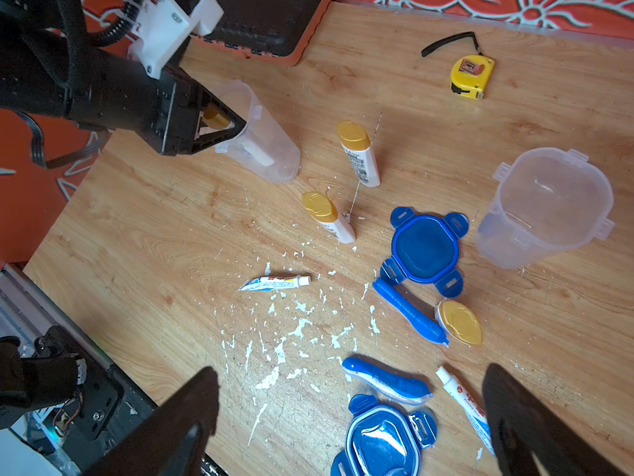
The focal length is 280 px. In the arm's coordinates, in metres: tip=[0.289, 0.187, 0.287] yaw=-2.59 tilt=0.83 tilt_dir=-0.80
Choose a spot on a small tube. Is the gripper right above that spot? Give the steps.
Small tube: pixel (466, 403)
Going straight down, the gripper lands at: (403, 342)
Error right in the image ≈ 0.064 m
Error up in the image ≈ -0.055 m
Image right, in the arm's axes = (cos(yaw), sin(yaw)) = (cos(-2.59), sin(-2.59)) = (-0.852, -0.524)
Image up, in the arm's axes = (-sin(yaw), cos(yaw)) = (0.524, -0.852)
Move = error right · image right + error up · image up = 0.064 · (-0.852, -0.524) + (-0.055) · (0.524, -0.852) = (-0.083, 0.013) m
Goal = tip + move = (0.289, 0.187) + (-0.083, 0.013) = (0.206, 0.200) m
Length of the move = √((-0.083)² + 0.013²) = 0.084 m
Lined up (within 0.02 m)? 0.084 ≥ 0.02, so no
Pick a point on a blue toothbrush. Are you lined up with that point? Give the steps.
Blue toothbrush: pixel (387, 382)
Going straight down, the gripper lands at: (403, 342)
Error right in the image ≈ -0.021 m
Error up in the image ≈ -0.040 m
Image right, in the arm's axes = (cos(yaw), sin(yaw)) = (cos(-2.59), sin(-2.59)) = (-0.852, -0.524)
Image up, in the arm's axes = (-sin(yaw), cos(yaw)) = (0.524, -0.852)
Move = error right · image right + error up · image up = -0.021 · (-0.852, -0.524) + (-0.040) · (0.524, -0.852) = (-0.003, 0.045) m
Goal = tip + move = (0.289, 0.187) + (-0.003, 0.045) = (0.286, 0.232) m
Length of the move = √((-0.003)² + 0.045²) = 0.045 m
Lined up (within 0.02 m)? 0.045 ≥ 0.02, so no
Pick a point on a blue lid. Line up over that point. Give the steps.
Blue lid: pixel (387, 442)
Going straight down, the gripper lands at: (403, 342)
Error right in the image ≈ -0.024 m
Error up in the image ≈ -0.099 m
Image right, in the arm's axes = (cos(yaw), sin(yaw)) = (cos(-2.59), sin(-2.59)) = (-0.852, -0.524)
Image up, in the arm's axes = (-sin(yaw), cos(yaw)) = (0.524, -0.852)
Move = error right · image right + error up · image up = -0.024 · (-0.852, -0.524) + (-0.099) · (0.524, -0.852) = (-0.031, 0.097) m
Goal = tip + move = (0.289, 0.187) + (-0.031, 0.097) = (0.258, 0.284) m
Length of the move = √((-0.031)² + 0.097²) = 0.102 m
Lined up to begin with (within 0.02 m)? 0.102 ≥ 0.02, so no
